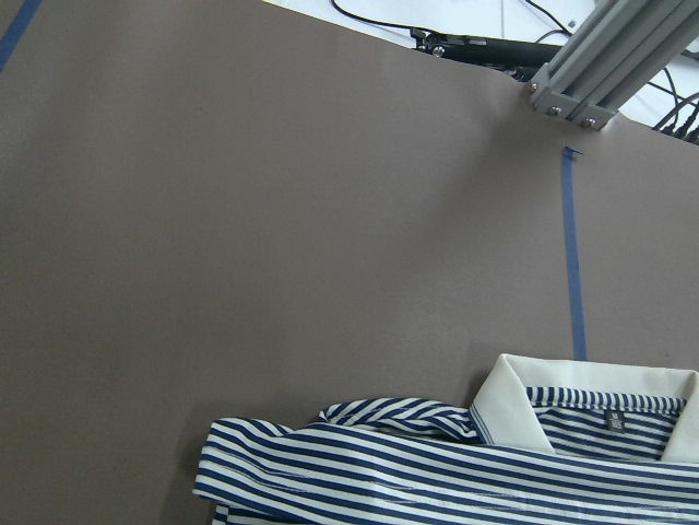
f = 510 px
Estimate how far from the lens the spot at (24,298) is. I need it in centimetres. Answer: 25.6
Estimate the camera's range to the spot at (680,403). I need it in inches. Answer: 13.4
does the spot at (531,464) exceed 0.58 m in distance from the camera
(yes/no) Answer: No.
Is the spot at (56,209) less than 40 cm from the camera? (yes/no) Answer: Yes.
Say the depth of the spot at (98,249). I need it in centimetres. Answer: 27.7
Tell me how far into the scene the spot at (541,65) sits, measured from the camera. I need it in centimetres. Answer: 52.1
